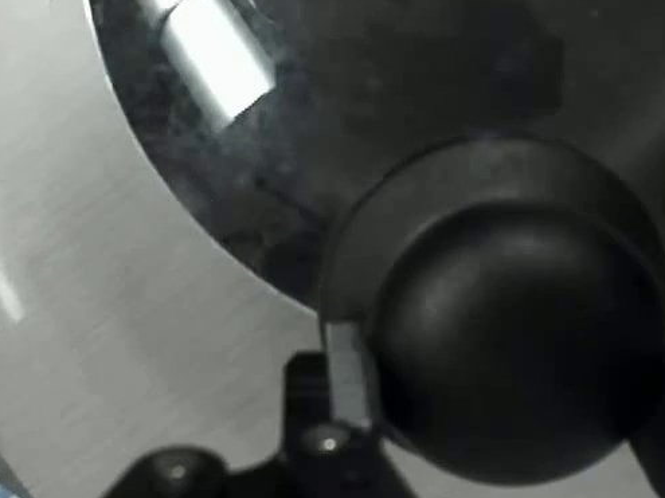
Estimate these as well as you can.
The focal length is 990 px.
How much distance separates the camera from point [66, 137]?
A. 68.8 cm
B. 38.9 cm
B
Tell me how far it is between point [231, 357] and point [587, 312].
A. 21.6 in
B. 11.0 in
B
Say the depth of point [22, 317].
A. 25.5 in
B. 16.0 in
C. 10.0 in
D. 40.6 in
B
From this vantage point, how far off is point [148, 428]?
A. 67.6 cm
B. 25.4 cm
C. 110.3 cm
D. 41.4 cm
D
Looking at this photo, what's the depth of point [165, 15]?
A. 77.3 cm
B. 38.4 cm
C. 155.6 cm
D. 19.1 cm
D
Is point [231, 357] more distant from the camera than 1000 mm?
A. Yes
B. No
B
